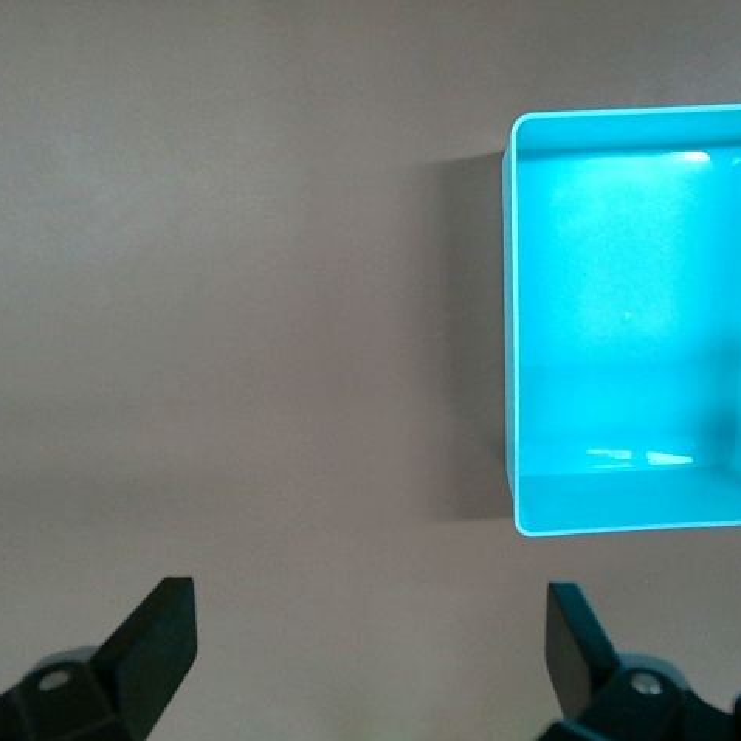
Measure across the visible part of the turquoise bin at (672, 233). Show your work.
Physical span ≈ 31.4 cm
Edge pixels: (677, 107), (682, 526)
Apparent span = √((682 - 677)² + (526 - 107)²) = 419 px
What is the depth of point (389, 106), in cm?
50.2
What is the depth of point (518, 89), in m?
0.501
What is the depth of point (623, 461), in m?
0.572
